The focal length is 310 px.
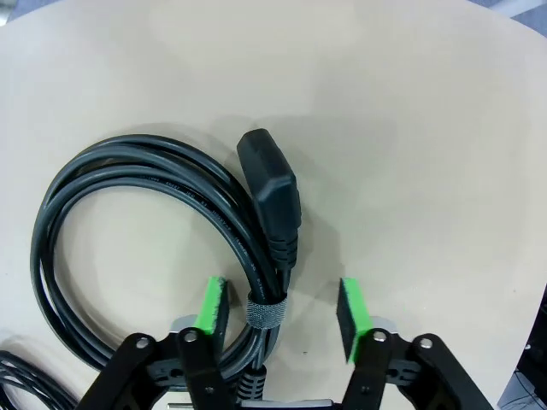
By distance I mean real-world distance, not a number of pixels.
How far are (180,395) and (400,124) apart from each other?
0.211 metres

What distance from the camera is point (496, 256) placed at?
0.510 feet

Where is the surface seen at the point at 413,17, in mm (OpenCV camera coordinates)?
(70, -100, 125)

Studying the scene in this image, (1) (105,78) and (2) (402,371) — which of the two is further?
(1) (105,78)

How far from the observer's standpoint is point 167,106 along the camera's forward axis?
5.37 inches

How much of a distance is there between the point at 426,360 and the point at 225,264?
0.341ft

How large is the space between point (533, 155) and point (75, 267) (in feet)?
0.937

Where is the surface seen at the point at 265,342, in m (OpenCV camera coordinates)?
(-0.005, 0.066, 0.150)

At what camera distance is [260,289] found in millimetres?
139

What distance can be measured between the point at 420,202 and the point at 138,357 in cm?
14.5

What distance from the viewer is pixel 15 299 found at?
164 mm

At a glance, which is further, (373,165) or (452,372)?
(373,165)

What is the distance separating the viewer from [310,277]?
157mm

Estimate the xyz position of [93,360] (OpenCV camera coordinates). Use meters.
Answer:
(-0.117, 0.095, 0.160)

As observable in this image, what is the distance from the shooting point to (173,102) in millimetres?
136

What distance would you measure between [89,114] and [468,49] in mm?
204

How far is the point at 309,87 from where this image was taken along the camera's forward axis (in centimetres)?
13.5

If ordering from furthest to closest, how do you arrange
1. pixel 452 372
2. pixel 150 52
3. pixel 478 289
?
pixel 478 289
pixel 150 52
pixel 452 372

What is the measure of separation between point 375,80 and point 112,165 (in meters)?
0.132

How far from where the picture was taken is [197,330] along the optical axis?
10.6 cm

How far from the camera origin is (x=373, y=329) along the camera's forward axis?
0.359ft

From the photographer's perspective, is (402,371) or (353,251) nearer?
(402,371)

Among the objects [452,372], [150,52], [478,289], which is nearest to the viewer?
[452,372]
